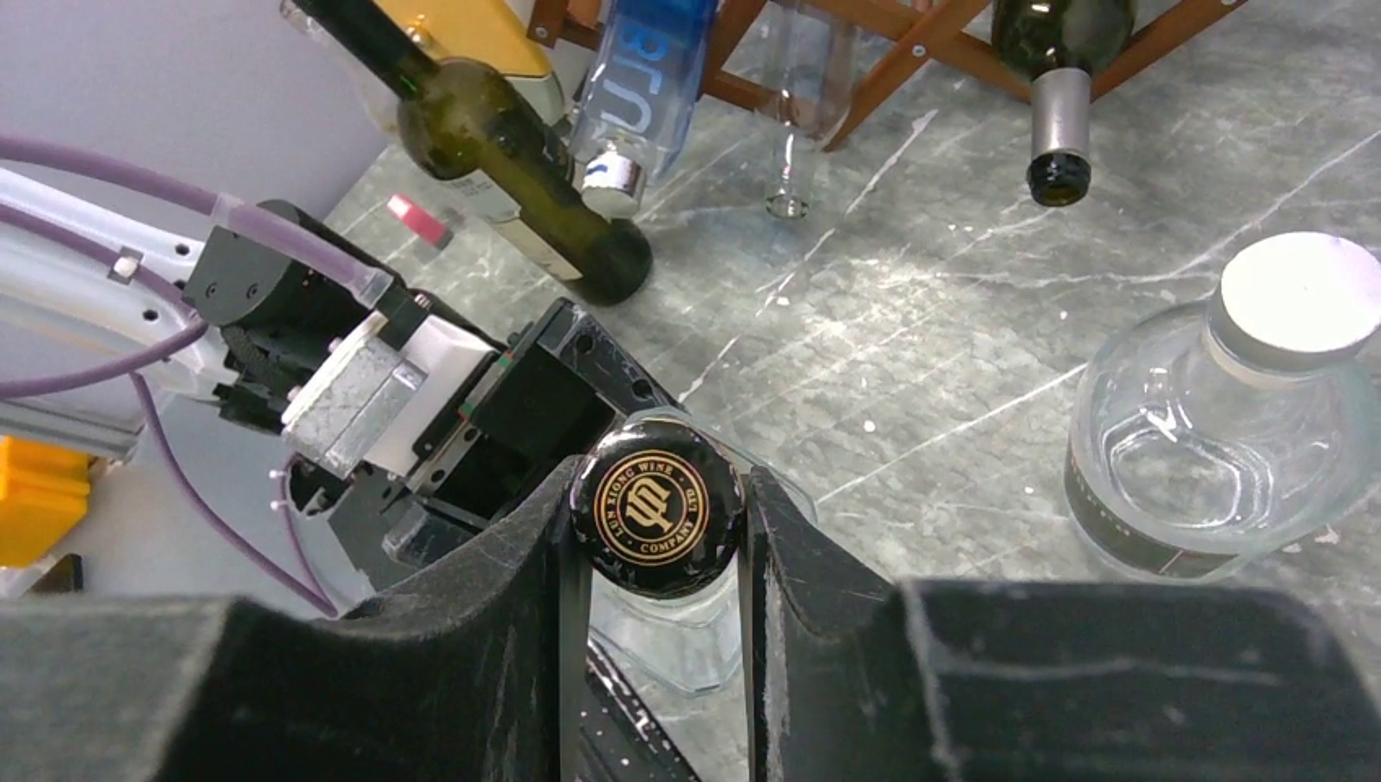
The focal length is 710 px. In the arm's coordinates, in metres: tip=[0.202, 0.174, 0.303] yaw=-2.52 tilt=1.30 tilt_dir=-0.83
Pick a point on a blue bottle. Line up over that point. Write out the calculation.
Blue bottle: pixel (648, 61)
Where the gripper would land: (900, 608)
Gap right in the image ≈ -0.083 m
Gap up in the image ≈ 0.287 m
Image right, in the arm's axes = (cos(yaw), sin(yaw)) = (cos(-2.52), sin(-2.52)) = (-0.813, -0.582)
Image up, in the arm's axes = (-sin(yaw), cos(yaw)) = (0.582, -0.813)
Move = gap right · image right + gap up · image up = -0.083 · (-0.813, -0.582) + 0.287 · (0.582, -0.813) = (0.235, -0.185) m
New position = tip + move = (0.202, 0.174) + (0.235, -0.185) = (0.437, -0.011) m
Length of the move = √(0.235² + (-0.185)²) = 0.299 m
Already lined up (within 0.02 m)? 0.299 ≥ 0.02, so no
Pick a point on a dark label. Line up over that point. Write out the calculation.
Dark label: pixel (1158, 554)
Where the gripper would land: (900, 608)
Gap right in the image ≈ 0.118 m
Gap up in the image ≈ 0.007 m
Image right, in the arm's axes = (cos(yaw), sin(yaw)) = (cos(-2.52), sin(-2.52)) = (-0.813, -0.582)
Image up, in the arm's axes = (-sin(yaw), cos(yaw)) = (0.582, -0.813)
Move = gap right · image right + gap up · image up = 0.118 · (-0.813, -0.582) + 0.007 · (0.582, -0.813) = (-0.092, -0.074) m
New position = tip + move = (0.202, 0.174) + (-0.092, -0.074) = (0.110, 0.100) m
Length of the move = √((-0.092)² + (-0.074)²) = 0.118 m
Already lined up (within 0.02 m)? 0.118 ≥ 0.02, so no
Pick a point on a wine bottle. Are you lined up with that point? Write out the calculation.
Wine bottle: pixel (476, 139)
Where the gripper would land: (900, 608)
Gap right in the image ≈ -0.181 m
Gap up in the image ≈ 0.247 m
Image right, in the arm's axes = (cos(yaw), sin(yaw)) = (cos(-2.52), sin(-2.52)) = (-0.813, -0.582)
Image up, in the arm's axes = (-sin(yaw), cos(yaw)) = (0.582, -0.813)
Move = gap right · image right + gap up · image up = -0.181 · (-0.813, -0.582) + 0.247 · (0.582, -0.813) = (0.291, -0.095) m
New position = tip + move = (0.202, 0.174) + (0.291, -0.095) = (0.493, 0.079) m
Length of the move = √(0.291² + (-0.095)²) = 0.306 m
Lined up (within 0.02 m)? 0.306 ≥ 0.02, so no
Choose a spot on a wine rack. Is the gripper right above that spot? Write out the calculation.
Wine rack: pixel (927, 36)
Where the gripper would land: (900, 608)
Gap right in the image ≈ 0.065 m
Gap up in the image ≈ 0.308 m
Image right, in the arm's axes = (cos(yaw), sin(yaw)) = (cos(-2.52), sin(-2.52)) = (-0.813, -0.582)
Image up, in the arm's axes = (-sin(yaw), cos(yaw)) = (0.582, -0.813)
Move = gap right · image right + gap up · image up = 0.065 · (-0.813, -0.582) + 0.308 · (0.582, -0.813) = (0.126, -0.288) m
New position = tip + move = (0.202, 0.174) + (0.126, -0.288) = (0.328, -0.114) m
Length of the move = √(0.126² + (-0.288)²) = 0.314 m
Lined up (within 0.02 m)? 0.314 ≥ 0.02, so no
